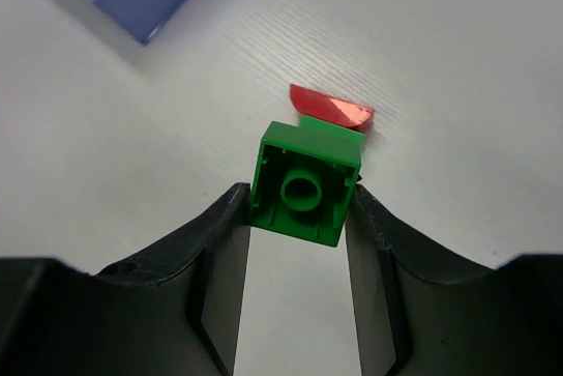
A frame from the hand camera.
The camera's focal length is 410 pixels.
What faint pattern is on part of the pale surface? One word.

Stripes

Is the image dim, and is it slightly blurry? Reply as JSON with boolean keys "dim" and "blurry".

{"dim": true, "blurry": true}

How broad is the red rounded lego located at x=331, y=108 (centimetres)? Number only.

1.8

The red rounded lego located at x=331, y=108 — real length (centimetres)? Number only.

6.1

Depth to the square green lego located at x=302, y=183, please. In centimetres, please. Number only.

13.5

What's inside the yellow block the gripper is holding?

The block is green; it has a round tube inside.

